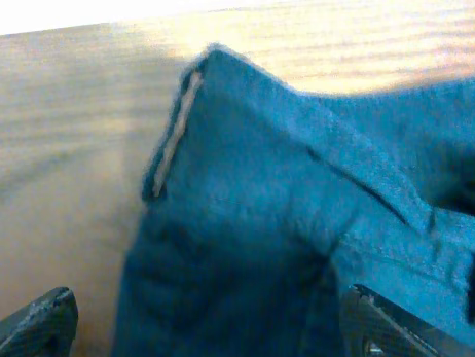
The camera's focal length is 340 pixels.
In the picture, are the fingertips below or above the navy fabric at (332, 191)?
below
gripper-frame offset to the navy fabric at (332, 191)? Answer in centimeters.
4 cm right, 2 cm up, 3 cm forward
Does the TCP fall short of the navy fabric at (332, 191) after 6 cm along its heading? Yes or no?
no
